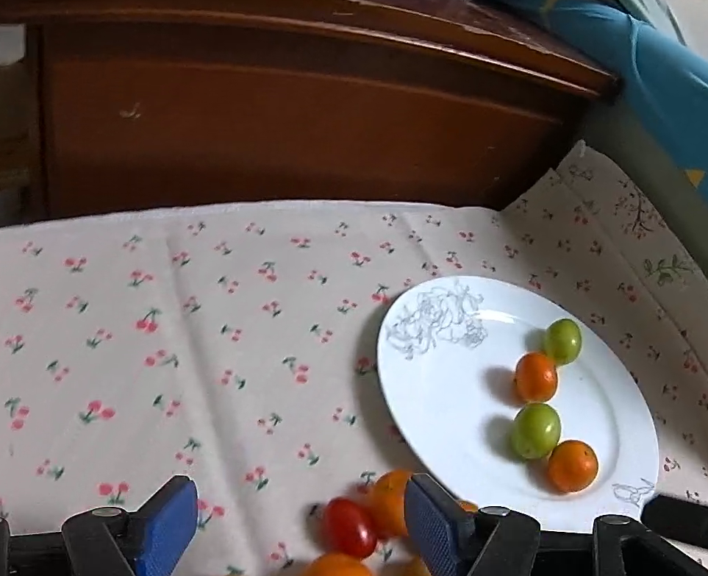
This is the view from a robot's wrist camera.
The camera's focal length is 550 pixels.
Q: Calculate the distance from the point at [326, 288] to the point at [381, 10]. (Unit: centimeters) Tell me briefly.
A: About 19.1 cm, straight-line.
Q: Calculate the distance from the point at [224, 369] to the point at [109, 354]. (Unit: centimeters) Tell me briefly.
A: About 6.4 cm, straight-line.
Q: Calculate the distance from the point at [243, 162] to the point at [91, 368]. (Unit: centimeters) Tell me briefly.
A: About 20.2 cm, straight-line.
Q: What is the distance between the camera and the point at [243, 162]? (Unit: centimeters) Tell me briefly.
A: Roughly 40.2 cm.
